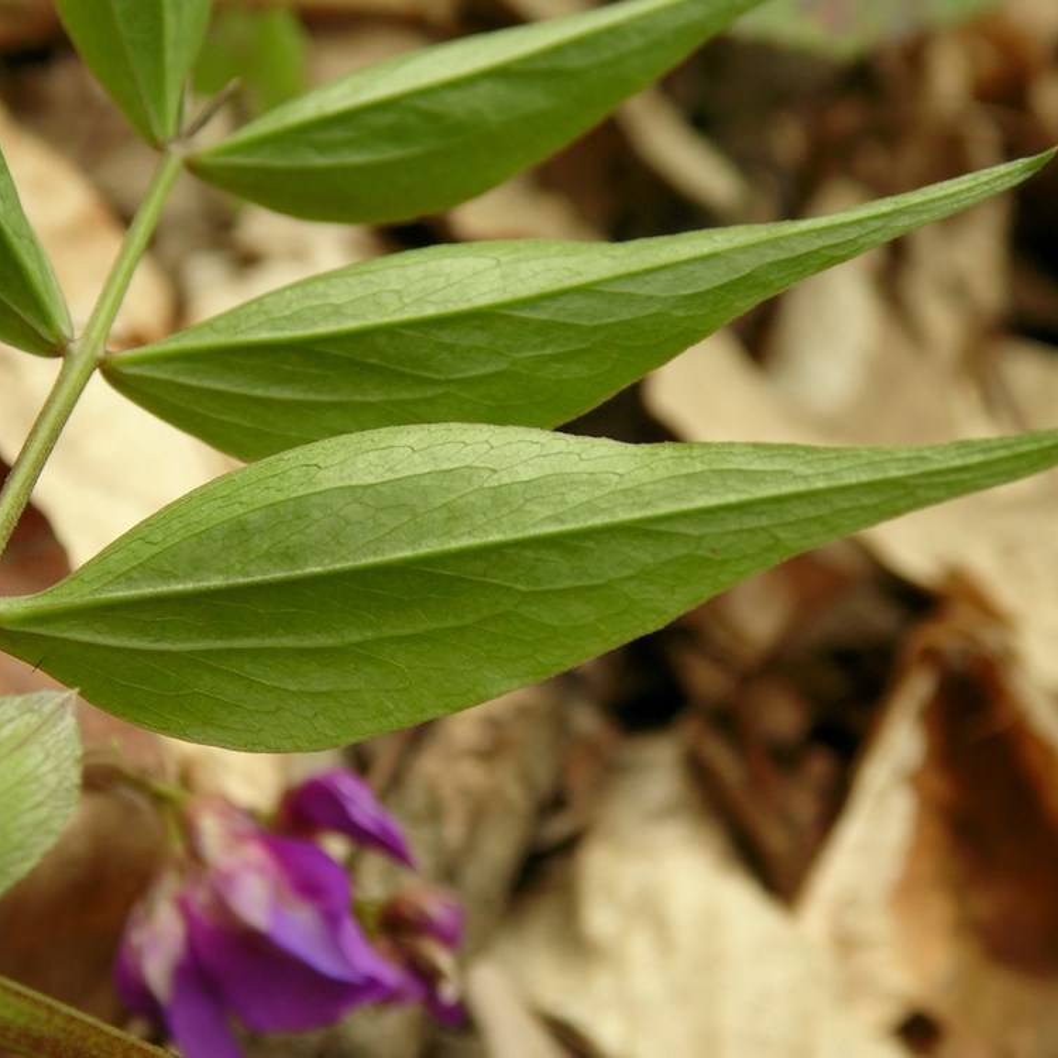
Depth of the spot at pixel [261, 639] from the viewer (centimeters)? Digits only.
10.8

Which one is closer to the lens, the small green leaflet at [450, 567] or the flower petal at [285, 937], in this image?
small green leaflet

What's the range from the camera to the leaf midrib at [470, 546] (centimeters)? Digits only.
10.4

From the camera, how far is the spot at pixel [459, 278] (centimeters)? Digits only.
11.7

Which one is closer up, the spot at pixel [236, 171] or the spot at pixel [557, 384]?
spot at pixel [557, 384]

